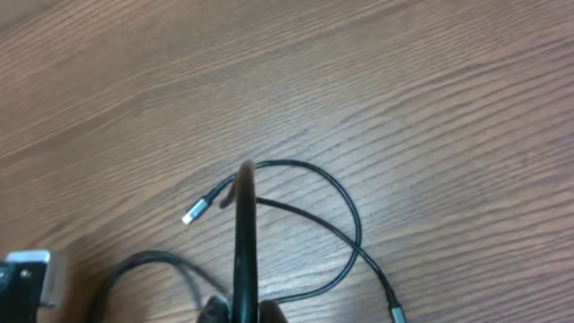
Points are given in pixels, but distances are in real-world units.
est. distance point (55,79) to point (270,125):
25.6 cm
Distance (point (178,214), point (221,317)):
35.1 cm
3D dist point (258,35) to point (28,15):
28.5 cm
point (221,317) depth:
8.1 cm
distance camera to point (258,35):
44.7 cm
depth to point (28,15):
49.0 cm
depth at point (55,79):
46.8 cm
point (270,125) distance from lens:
42.5 cm
